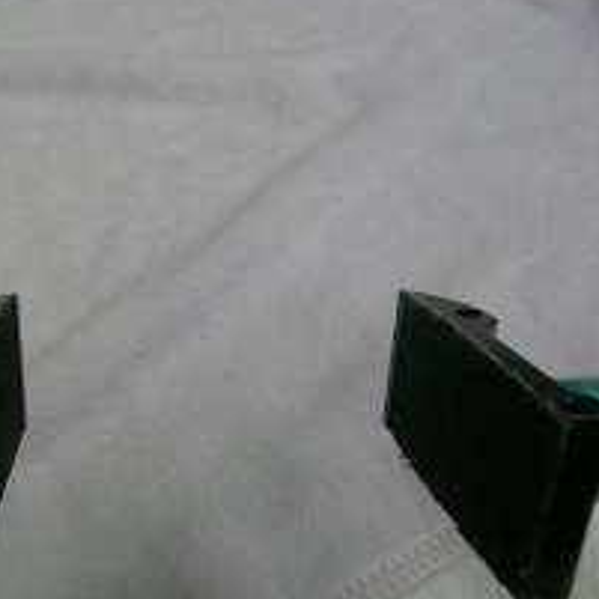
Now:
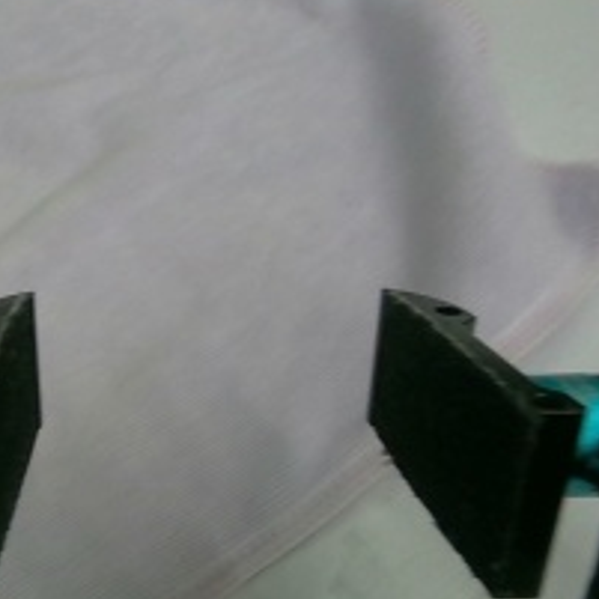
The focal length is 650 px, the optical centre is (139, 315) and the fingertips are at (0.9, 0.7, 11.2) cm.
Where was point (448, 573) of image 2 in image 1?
out of view
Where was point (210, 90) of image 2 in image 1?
[451, 65]
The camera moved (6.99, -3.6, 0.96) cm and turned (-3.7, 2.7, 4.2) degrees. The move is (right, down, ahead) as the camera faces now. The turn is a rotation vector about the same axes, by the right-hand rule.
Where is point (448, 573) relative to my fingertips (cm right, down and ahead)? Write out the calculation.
In image 1: out of view, so can't triangulate
Depth ~ 12.8 cm
Right of the camera = (x - centre x) * depth / focal length = (448 - 139) * 12.8 / 650 = 6.1 cm
Down from the camera = (y - centre y) * depth / focal length = (573 - 315) * 12.8 / 650 = 5.1 cm
Offset = (right, down, depth) - fingertips = (6.1, 5.1, 12.8) - (0.9, 0.7, 11.2) = (5.2, 4.4, 1.6) cm
Would the fingertips close on that exact spot? no
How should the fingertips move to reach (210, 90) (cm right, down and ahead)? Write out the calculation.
In image 1: (451, 65)
Lens distortion: small
Corrected for the turn = (451, 65) rotated by (3.7, -2.7, -4.2) degrees = (402, 0)
Disparity in x = 402 - 210 = 192 px
Pixels from centre = 402 - 139 = 263 px
Depth = (focal length * move right - pixels from centre * move ahead) / disparity = (650 * 6.99 - 263 * 0.96) / 192 = (4543.5 - 252.48) / 192 = 4291.02 / 192 = 22.3 cm
Right of the camera = (x - centre x) * depth / focal length = (210 - 139) * 22.3 / 650 = 2.4 cm
Down from the camera = (y - centre y) * depth / focal length = (90 - 315) * 22.3 / 650 = -7.7 cm
Offset = (right, down, depth) - fingertips = (2.4, -7.7, 22.3) - (0.9, 0.7, 11.2) = (1.5, -8.4, 11.1) cm
Would the fingertips close on that exact spot? no
